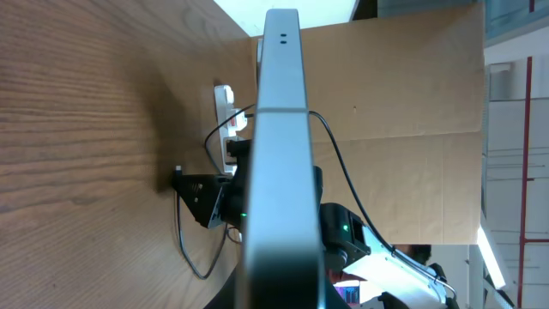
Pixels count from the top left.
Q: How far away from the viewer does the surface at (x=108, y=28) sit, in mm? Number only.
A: 323
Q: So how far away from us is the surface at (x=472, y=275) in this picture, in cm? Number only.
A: 344.8
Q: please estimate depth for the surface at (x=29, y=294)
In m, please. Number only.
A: 0.221
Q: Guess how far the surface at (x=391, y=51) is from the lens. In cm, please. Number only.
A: 93.2
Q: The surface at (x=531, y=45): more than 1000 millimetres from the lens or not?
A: Yes.
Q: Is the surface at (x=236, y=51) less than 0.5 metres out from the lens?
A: No.
